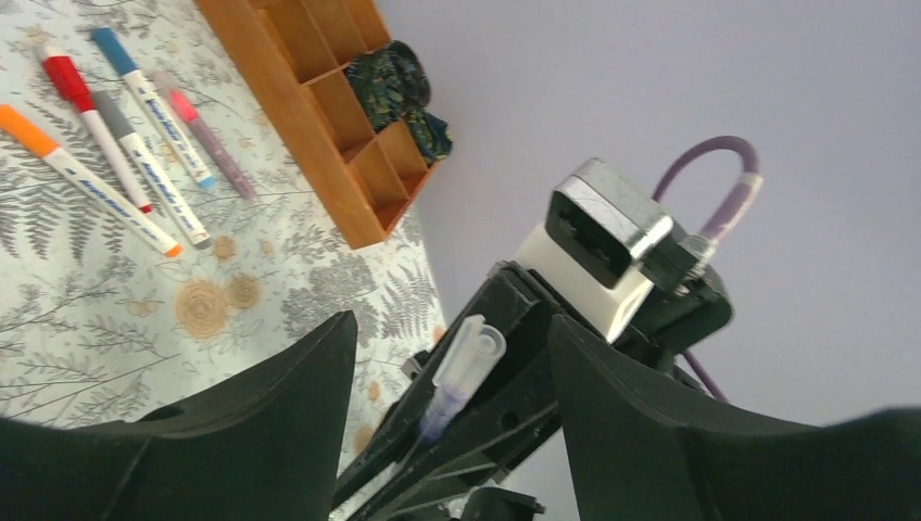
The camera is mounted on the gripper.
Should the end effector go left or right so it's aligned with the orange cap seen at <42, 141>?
left
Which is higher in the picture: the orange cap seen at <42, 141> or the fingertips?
The orange cap seen at <42, 141>
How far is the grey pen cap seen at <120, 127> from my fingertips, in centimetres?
30.6
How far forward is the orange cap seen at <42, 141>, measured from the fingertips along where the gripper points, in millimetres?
148
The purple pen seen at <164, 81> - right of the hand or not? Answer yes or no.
No
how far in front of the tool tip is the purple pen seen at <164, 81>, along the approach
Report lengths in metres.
0.258
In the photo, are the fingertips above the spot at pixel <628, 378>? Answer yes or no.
Yes
